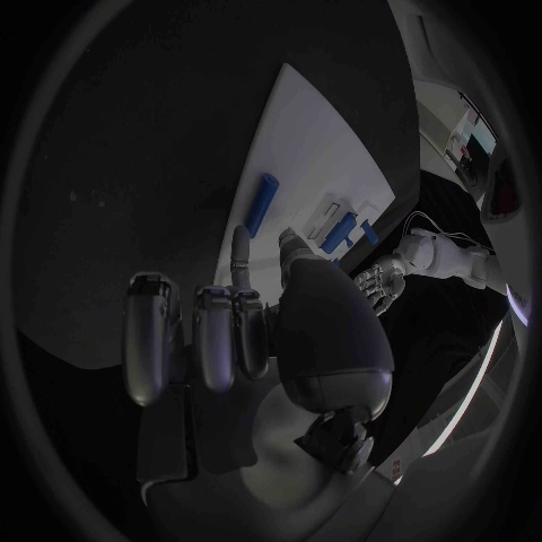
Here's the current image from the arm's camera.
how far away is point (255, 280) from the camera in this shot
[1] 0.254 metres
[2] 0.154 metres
[1]
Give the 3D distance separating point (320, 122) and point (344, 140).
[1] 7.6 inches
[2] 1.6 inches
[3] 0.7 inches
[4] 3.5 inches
[2]
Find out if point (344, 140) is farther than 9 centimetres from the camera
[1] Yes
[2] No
[1]
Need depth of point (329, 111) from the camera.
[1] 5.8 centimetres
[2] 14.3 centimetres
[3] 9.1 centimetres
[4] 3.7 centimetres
[3]
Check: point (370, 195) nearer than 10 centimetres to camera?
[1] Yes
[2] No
[2]
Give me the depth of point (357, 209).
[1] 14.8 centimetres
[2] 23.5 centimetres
[2]
